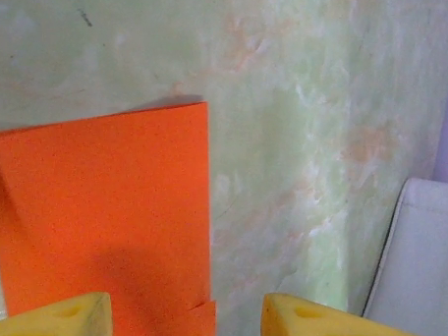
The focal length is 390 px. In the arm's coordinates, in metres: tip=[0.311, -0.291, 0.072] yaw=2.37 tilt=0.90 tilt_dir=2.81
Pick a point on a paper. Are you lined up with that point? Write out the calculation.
Paper: at (104, 217)
Spot straight below the gripper: (63, 234)
Gap right in the image ≈ 0.017 m
Gap up in the image ≈ 0.003 m
Image right, in the arm's axes = (cos(yaw), sin(yaw)) = (cos(2.37), sin(2.37)) = (-0.717, 0.697)
Image up, in the arm's axes = (-sin(yaw), cos(yaw)) = (-0.697, -0.717)
Move = gap right × image right + gap up × image up = 0.017 × (-0.717, 0.697) + 0.003 × (-0.697, -0.717) = (-0.014, 0.010) m
New position = tip + move = (0.311, -0.291) + (-0.014, 0.010) = (0.297, -0.281) m
Distance to move = √((-0.014)² + 0.010²) = 0.017 m
Lined up (within 0.02 m)? 0.017 < 0.02, so yes
